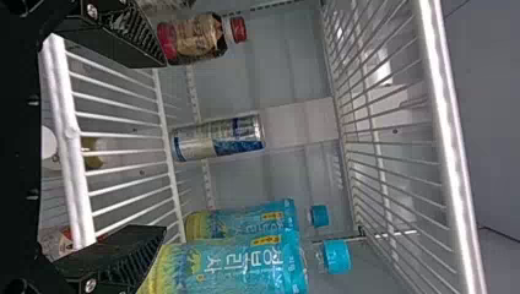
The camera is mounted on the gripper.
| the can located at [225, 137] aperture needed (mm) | 49 |
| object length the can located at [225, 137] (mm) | 128 |
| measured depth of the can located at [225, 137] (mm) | 370 |
